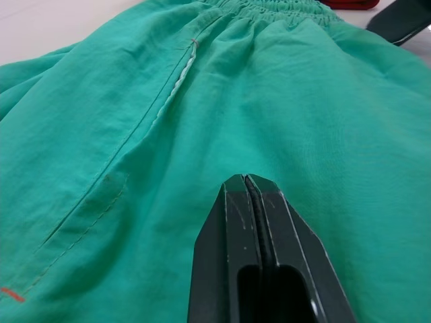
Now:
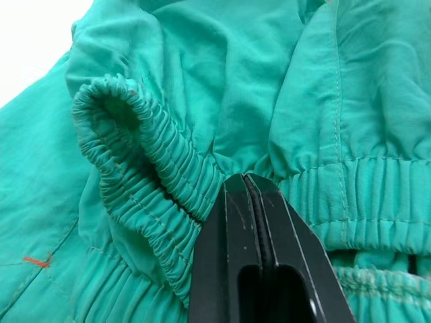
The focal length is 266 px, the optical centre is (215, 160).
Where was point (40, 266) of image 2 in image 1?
moved
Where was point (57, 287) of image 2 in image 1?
out of view
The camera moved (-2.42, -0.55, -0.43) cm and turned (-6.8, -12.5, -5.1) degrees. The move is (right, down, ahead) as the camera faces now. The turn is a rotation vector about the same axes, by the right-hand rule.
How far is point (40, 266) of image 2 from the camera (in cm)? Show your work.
Match in image 1: it moved, so can't triangulate
Estimated depth ≈ 9.3 cm
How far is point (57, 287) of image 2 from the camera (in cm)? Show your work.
Match in image 1: out of view, so can't triangulate
Estimated depth ≈ 8.9 cm
